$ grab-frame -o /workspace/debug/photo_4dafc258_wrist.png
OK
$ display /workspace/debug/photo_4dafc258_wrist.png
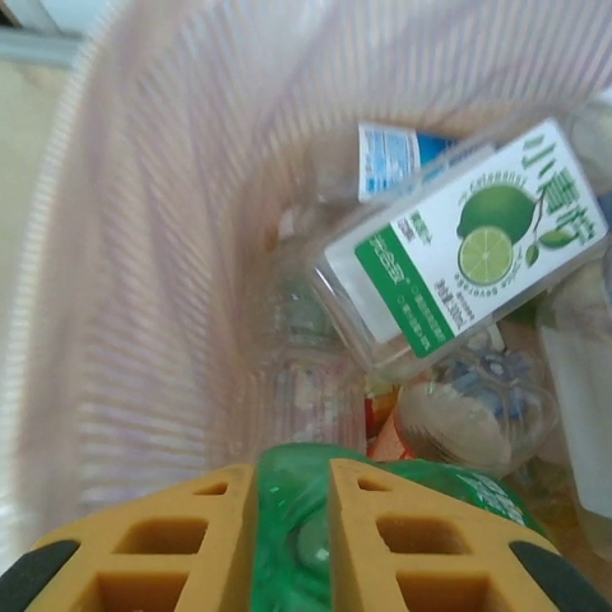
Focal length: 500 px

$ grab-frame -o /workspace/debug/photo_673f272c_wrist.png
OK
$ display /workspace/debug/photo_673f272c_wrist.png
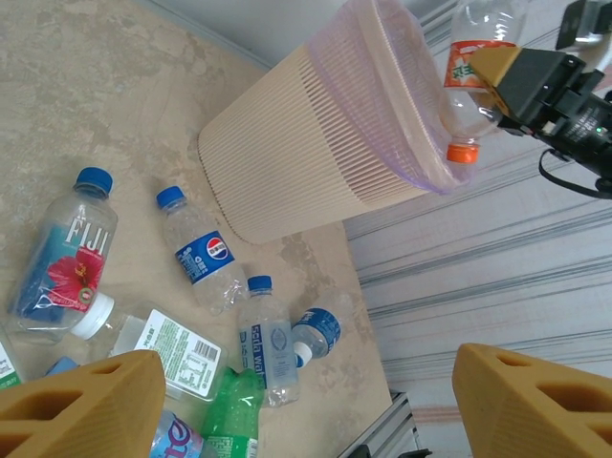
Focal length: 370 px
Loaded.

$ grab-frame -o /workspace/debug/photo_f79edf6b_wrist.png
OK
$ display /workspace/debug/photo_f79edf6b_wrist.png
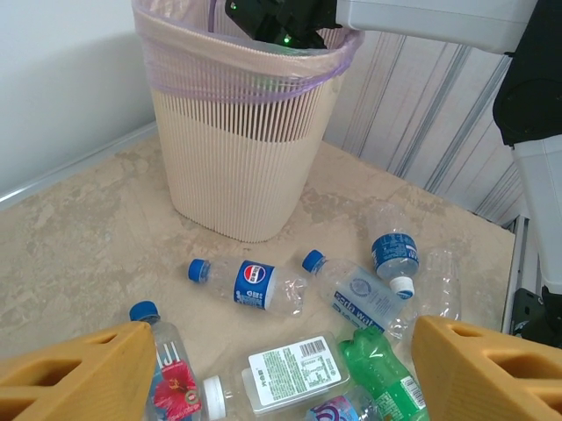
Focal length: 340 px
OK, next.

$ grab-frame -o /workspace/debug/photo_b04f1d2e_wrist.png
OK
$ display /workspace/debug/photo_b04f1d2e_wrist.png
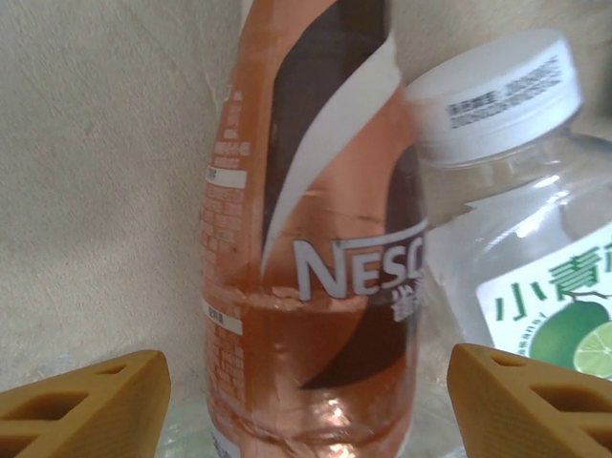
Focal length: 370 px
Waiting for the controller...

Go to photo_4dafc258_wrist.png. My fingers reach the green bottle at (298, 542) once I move 0 cm right, 3 cm down and 1 cm forward.
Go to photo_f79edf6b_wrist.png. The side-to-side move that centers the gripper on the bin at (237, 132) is 5 cm left.
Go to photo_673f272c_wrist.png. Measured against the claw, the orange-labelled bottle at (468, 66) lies right.
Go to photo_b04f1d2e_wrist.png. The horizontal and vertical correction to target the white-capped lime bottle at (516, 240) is 5 cm right and 3 cm up.
